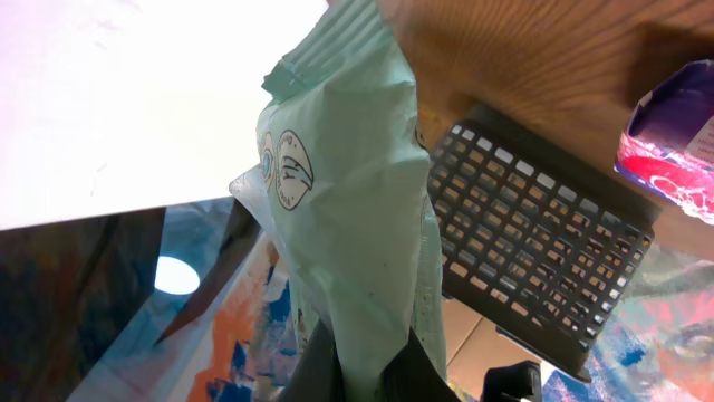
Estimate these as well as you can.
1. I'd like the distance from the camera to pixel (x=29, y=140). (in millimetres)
262 mm, roughly.
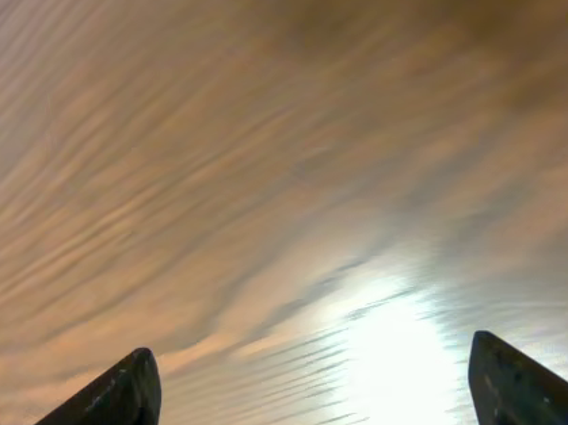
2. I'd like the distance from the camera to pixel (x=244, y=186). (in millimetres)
183 mm, roughly.
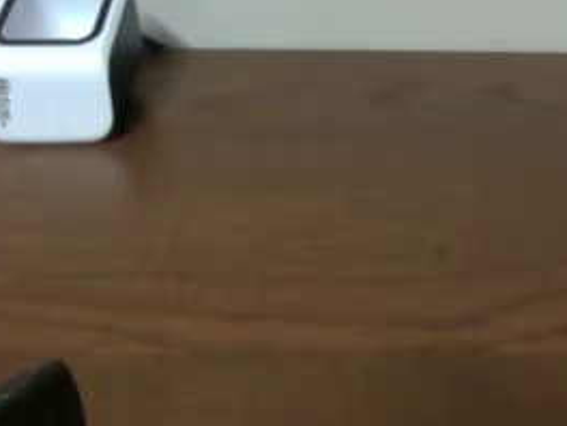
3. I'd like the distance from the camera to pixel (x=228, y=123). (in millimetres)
509 mm, roughly.
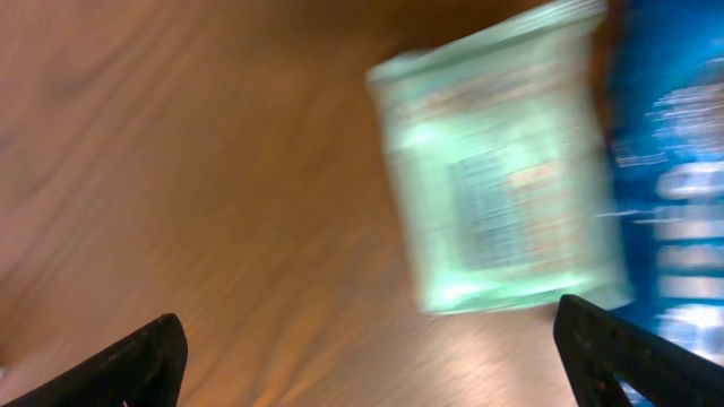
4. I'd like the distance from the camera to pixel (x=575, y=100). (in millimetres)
166 mm, roughly.
